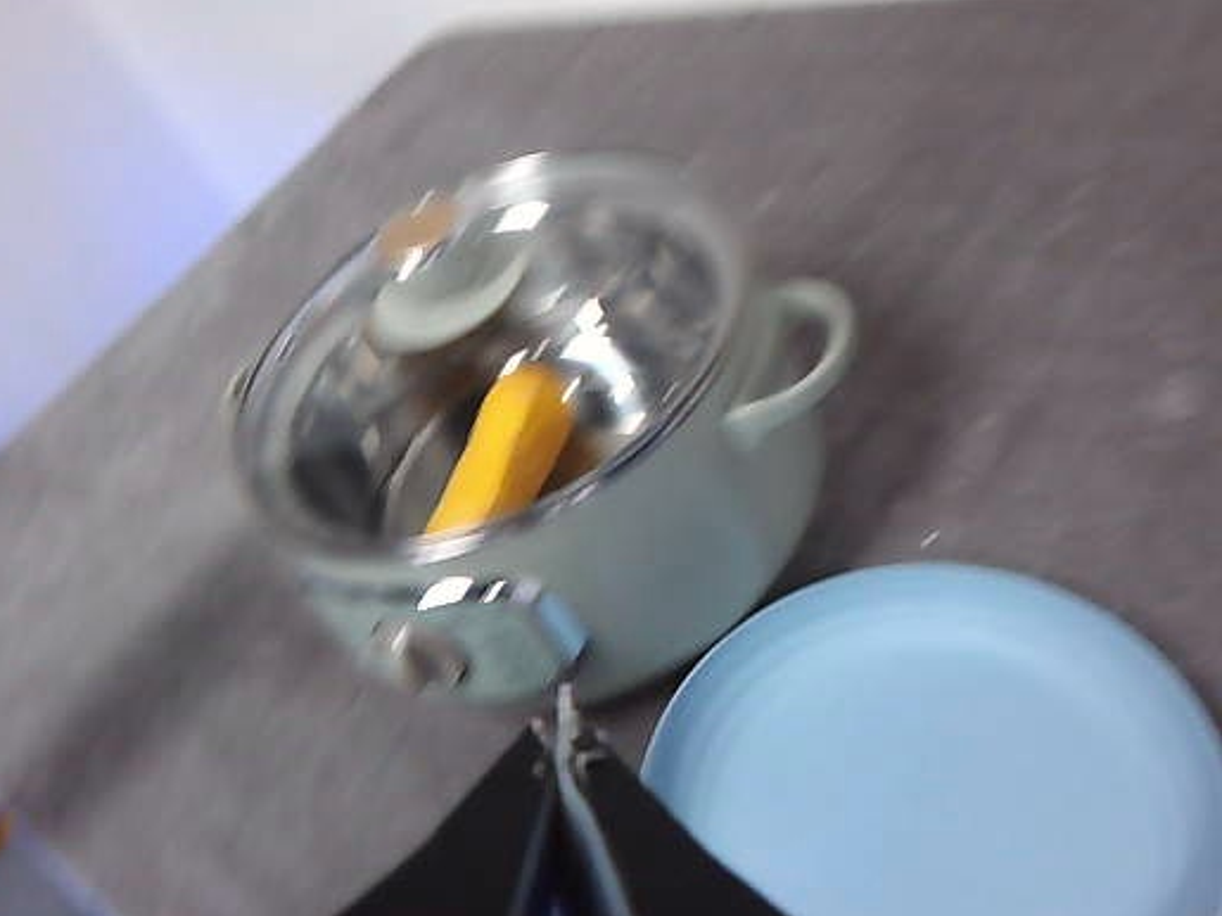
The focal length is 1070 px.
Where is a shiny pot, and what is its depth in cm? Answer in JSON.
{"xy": [580, 262], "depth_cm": 50.7}
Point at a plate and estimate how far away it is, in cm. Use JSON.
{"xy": [945, 760], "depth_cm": 40.3}
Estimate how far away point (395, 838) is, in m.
0.479
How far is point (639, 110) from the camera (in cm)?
80.0
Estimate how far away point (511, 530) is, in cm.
37.8
